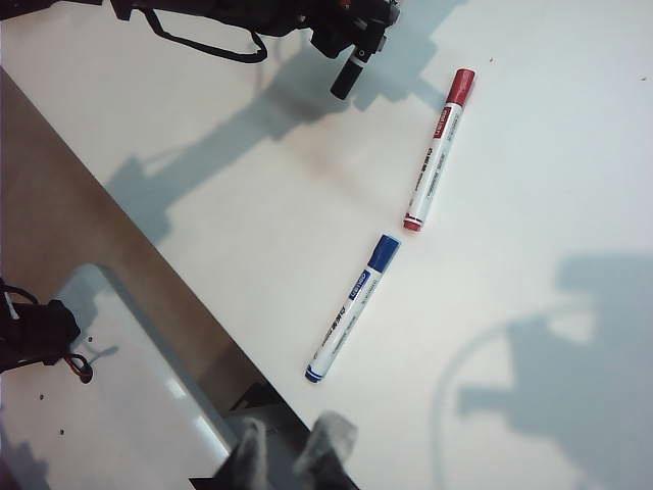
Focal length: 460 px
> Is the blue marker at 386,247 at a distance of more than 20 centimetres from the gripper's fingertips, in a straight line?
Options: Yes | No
Yes
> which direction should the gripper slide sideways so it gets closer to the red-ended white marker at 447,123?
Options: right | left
right
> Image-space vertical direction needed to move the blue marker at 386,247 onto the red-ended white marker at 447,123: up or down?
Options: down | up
up
